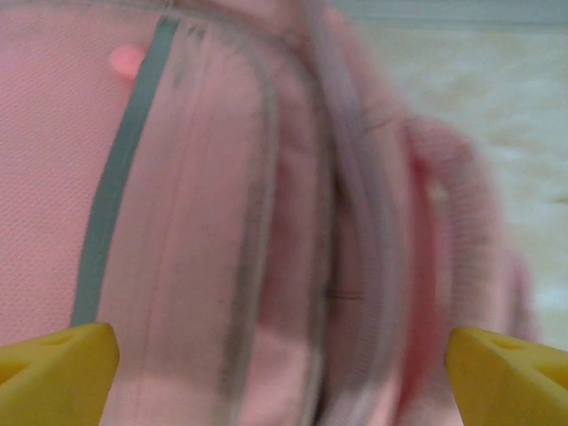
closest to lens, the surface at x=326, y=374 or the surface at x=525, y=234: The surface at x=326, y=374
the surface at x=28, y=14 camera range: 14.8cm
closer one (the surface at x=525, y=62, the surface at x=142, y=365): The surface at x=142, y=365
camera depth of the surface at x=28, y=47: 14.3cm
